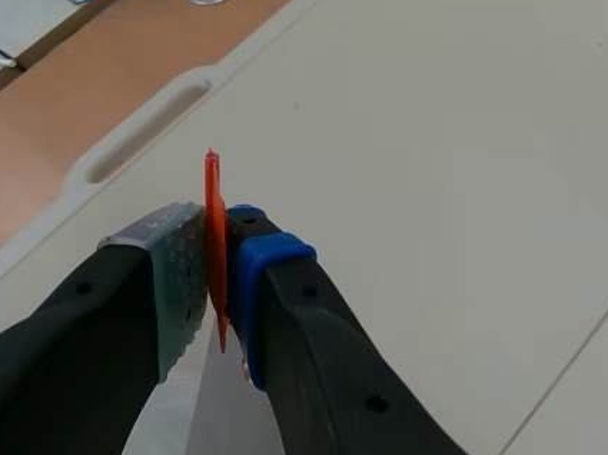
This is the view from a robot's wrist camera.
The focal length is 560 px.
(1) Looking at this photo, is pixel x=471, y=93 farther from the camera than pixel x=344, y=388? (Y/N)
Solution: Y
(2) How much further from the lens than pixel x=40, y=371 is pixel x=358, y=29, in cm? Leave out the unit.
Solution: 30.7
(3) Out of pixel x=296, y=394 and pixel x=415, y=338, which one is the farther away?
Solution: pixel x=415, y=338
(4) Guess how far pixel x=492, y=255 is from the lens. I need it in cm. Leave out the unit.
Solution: 28.3
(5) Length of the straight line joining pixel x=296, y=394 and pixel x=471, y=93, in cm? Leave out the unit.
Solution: 29.1
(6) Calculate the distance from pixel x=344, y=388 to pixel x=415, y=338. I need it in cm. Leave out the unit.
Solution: 20.8
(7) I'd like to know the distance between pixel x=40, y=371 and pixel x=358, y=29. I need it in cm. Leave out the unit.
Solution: 35.0
